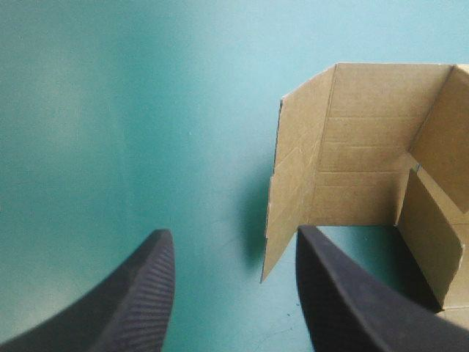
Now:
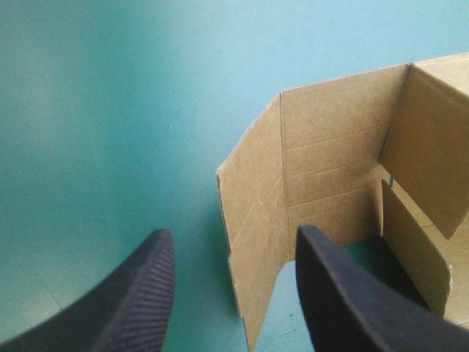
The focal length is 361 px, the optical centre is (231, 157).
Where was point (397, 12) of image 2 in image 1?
[406, 42]
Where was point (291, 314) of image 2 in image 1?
[288, 313]
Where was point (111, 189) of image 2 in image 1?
[131, 183]
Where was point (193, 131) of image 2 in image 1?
[209, 137]
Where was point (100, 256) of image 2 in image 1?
[116, 243]
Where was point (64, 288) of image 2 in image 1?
[82, 269]
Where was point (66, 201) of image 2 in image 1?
[91, 191]
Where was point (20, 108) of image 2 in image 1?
[57, 105]
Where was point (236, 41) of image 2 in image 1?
[255, 58]
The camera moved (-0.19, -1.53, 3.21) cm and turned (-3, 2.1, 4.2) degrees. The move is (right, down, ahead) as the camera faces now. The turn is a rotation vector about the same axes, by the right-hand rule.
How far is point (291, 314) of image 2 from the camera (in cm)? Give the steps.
Same point in image 1: (288, 313)
Lens distortion: small
With the camera's turn undone = (288, 313) rotated by (3, -2.1, -4.2) degrees = (284, 286)
Disparity in y = 286 - 314 = -28 px
Pixels from centre = 286 - 157 = 129 px
Depth = (focal length * move down - pixels from centre * move ahead) / disparity = (361 * (-1.53) - 129 * 3.21) / (-28) = (-552.33 - 414.09) / (-28) = -966.42 / (-28) = 34.5 cm
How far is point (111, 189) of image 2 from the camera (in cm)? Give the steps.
Same point in image 1: (131, 183)
Lens distortion: small
With the camera's turn undone = (131, 183) rotated by (3, -2.1, -4.2) degrees = (118, 172)
Disparity in y = 172 - 189 = -17 px
Pixels from centre = 172 - 157 = 15 px
Depth = (focal length * move down - pixels from centre * move ahead) / disparity = (361 * (-1.53) - 15 * 3.21) / (-17) = (-552.33 - 48.15) / (-17) = -600.48 / (-17) = 35.3 cm
